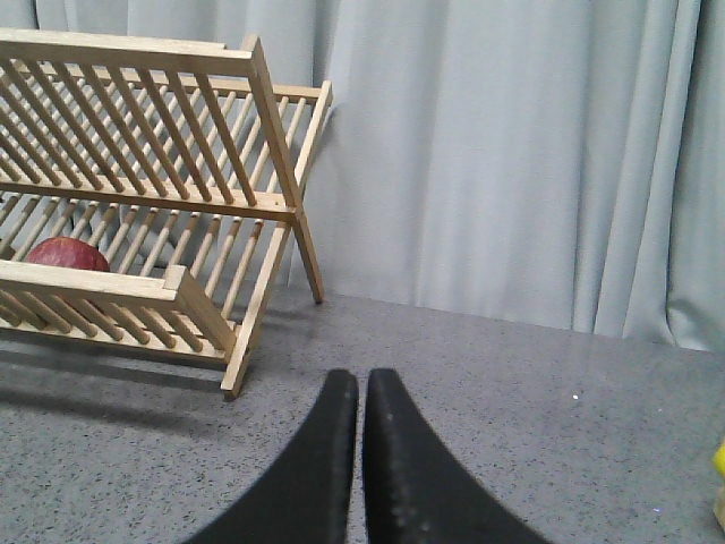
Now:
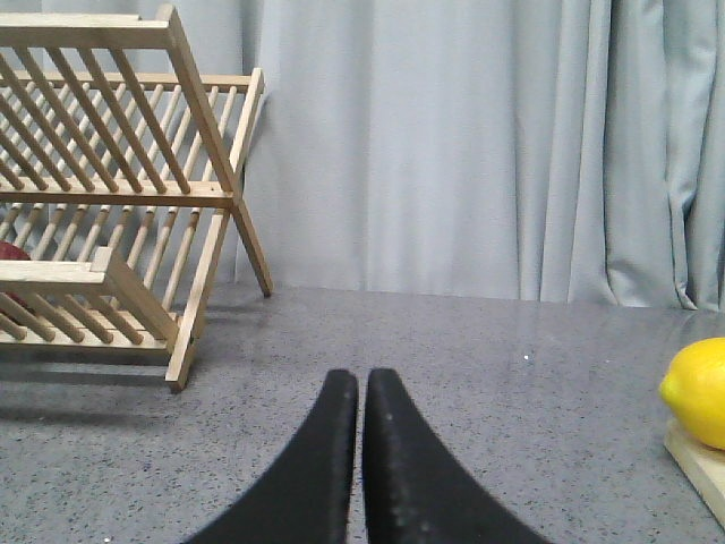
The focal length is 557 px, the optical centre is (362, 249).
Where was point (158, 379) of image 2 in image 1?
[213, 384]
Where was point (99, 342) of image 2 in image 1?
[162, 346]
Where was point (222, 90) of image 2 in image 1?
[292, 100]
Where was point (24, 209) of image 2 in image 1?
[100, 207]
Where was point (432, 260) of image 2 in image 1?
[484, 281]
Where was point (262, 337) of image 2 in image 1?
[312, 348]
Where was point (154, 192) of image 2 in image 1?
[222, 201]
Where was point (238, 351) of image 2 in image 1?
[289, 362]
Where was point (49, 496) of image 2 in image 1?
[111, 498]
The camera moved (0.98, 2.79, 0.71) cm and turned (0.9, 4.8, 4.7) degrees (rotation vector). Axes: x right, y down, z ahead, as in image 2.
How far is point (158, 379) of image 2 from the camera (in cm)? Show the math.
Same point in image 1: (213, 384)
Lens distortion: small
With the camera's turn undone = (213, 384) rotated by (-0.9, -4.8, -4.7) degrees = (173, 411)
Disparity in y = 411 − 379 = 32 px
Pixels from centre = 411 − 249 = 162 px
Depth = (focal length × move down − pixels from centre × move ahead) ÷ disparity = (557 × 2.79 − 162 × 0.71) ÷ 32 = (1554.03 − 115.02) ÷ 32 = 1439.01 ÷ 32 = 45.0 cm
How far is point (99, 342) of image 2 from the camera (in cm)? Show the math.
Same point in image 1: (162, 346)
Lens distortion: small
With the camera's turn undone = (162, 346) rotated by (-0.9, -4.8, -4.7) degrees = (116, 377)
Disparity in y = 377 − 342 = 35 px
Pixels from centre = 377 − 249 = 128 px
Depth = (focal length × move down − pixels from centre × move ahead) ÷ disparity = (557 × 2.79 − 128 × 0.71) ÷ 35 = (1554.03 − 90.88) ÷ 35 = 1463.15 ÷ 35 = 41.8 cm
